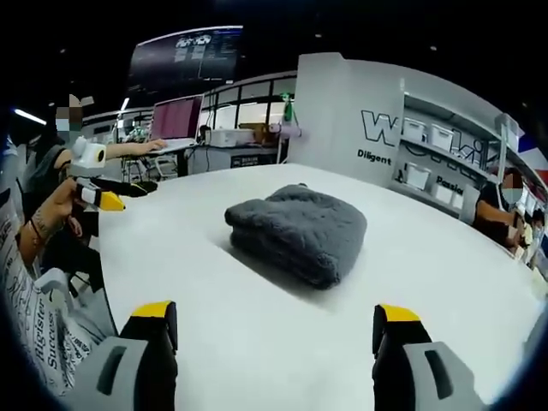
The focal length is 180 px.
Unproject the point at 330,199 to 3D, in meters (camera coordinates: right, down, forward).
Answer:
(0.094, -0.036, 0.300)

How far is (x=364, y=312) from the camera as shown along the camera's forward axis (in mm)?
180

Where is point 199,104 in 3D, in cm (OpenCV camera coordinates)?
(-34.6, -53.5, 64.9)

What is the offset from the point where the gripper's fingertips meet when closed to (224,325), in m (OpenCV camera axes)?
(-0.062, 0.050, 0.027)

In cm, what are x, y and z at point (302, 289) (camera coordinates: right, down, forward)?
(3.4, 8.7, 21.4)

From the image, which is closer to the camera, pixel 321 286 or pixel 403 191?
pixel 321 286

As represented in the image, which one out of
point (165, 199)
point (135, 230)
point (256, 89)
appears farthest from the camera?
point (256, 89)

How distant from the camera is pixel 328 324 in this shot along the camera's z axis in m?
0.167

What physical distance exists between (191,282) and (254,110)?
4.394 meters

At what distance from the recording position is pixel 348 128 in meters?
2.309

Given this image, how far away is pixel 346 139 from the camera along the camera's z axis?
2.390 m

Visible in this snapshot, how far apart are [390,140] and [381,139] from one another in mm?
132

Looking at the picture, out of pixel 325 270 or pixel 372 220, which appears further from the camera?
pixel 372 220

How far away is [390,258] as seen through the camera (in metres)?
0.290

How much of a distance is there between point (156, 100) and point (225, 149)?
1495 millimetres

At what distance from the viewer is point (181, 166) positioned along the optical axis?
2.866 feet

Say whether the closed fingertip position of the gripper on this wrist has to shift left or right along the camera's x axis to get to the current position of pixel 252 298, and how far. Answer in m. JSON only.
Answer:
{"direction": "left", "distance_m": 0.038}

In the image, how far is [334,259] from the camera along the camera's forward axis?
0.185m

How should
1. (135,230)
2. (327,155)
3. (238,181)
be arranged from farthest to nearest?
(327,155)
(238,181)
(135,230)

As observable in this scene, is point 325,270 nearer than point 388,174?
Yes

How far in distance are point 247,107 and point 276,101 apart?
91.5 centimetres

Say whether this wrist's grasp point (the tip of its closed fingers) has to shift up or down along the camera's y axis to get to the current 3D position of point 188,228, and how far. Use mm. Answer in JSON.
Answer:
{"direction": "up", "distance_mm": 41}

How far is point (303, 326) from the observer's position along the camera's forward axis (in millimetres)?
164

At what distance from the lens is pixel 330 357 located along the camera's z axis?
0.130 meters

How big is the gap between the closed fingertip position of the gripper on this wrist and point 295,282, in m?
0.102

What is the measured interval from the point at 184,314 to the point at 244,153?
2.407m

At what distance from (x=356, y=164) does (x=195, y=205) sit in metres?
2.603
